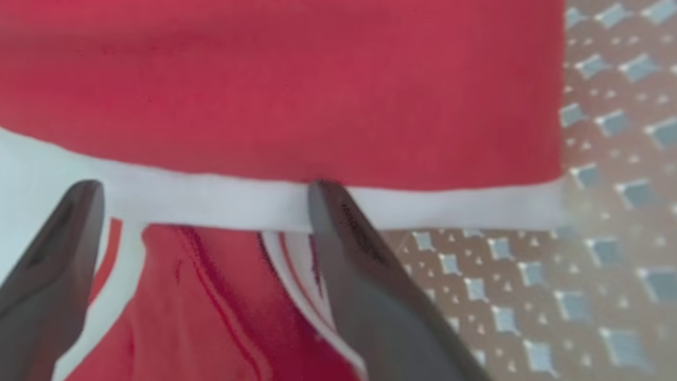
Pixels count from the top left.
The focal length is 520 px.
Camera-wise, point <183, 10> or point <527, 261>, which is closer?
point <183, 10>

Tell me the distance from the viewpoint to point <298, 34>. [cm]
12.1 centimeters

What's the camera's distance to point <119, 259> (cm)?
12.8 centimeters

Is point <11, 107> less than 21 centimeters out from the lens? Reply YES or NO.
YES

